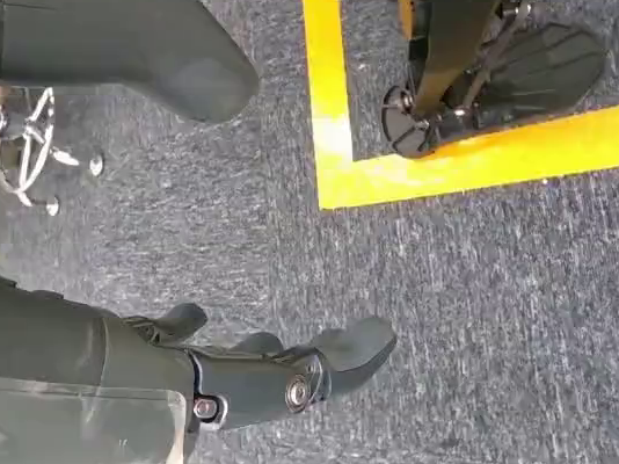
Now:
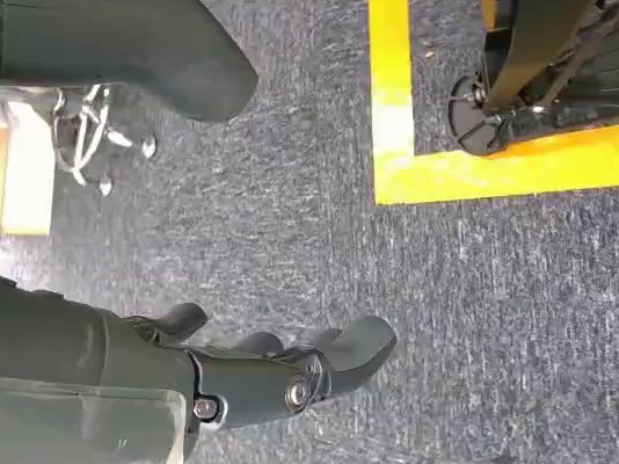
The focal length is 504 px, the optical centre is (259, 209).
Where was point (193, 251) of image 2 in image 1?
[144, 266]
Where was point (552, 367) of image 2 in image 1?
[487, 350]
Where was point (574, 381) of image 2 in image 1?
[507, 361]
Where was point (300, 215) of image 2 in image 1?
[249, 224]
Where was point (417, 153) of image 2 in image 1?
[356, 159]
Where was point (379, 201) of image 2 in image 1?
[323, 206]
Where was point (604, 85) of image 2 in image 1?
[514, 89]
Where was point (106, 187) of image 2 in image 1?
[52, 208]
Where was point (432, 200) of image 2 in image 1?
[372, 202]
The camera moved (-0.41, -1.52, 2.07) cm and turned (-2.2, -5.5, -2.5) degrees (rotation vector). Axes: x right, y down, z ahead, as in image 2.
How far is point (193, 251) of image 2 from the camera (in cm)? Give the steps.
Same point in image 1: (144, 266)
Lens distortion: small
Without the rotation = (144, 266) rotated by (2.2, 5.5, 2.5) degrees = (192, 242)
Shift in y = 242 - 251 = -9 px, too small to triangulate
Depth by eye ~ 97.9 cm
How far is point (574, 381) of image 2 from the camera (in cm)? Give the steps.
Same point in image 1: (507, 361)
Lens distortion: small
Without the rotation = (507, 361) rotated by (2.2, 5.5, 2.5) degrees = (560, 360)
Shift in y = 360 - 381 = -21 px
Pixels from centre = 360 - 209 = 151 px
Depth = (focal length * move down - pixels from centre * move ahead) / shift = (504 * (-1.52) - 151 * 2.07) / (-21) = (-766.08 - 312.57) / (-21) = -1078.65 / (-21) = 51.4 cm
